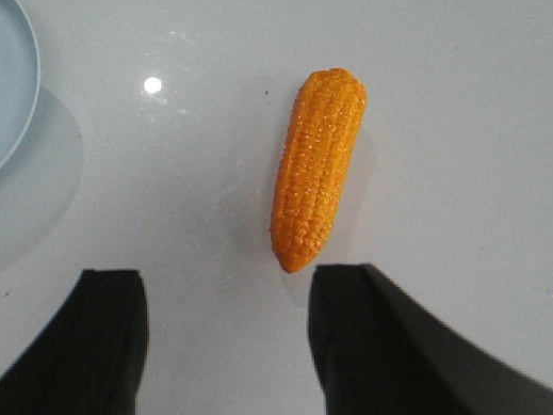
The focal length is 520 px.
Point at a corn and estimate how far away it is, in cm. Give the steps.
Location: (329, 106)
Endpoints: (284, 270), (339, 68)
Size in pixels = √((339 − 284)² + (270 − 68)²) = 209 px
True size ≈ 13.5 cm
Distance from the camera = focal length × true size ÷ size in pixels = 520 × 13.5 ÷ 209 = 33.6 cm
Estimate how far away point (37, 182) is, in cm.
37.0
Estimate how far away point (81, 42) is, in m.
0.414
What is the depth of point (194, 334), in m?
0.326
